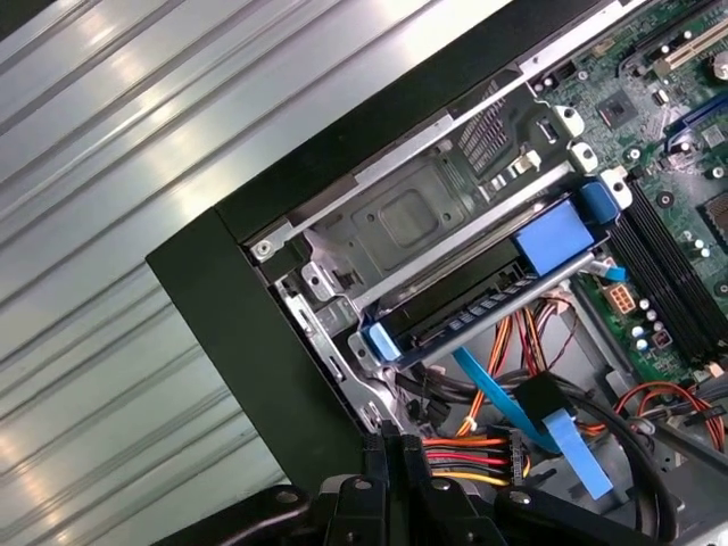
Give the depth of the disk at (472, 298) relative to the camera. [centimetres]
19.0

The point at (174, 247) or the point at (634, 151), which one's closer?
point at (174, 247)

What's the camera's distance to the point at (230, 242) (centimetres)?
17.5

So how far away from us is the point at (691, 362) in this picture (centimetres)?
31.1

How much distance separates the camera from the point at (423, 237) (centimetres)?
33.8

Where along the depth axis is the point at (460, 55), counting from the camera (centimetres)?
16.8

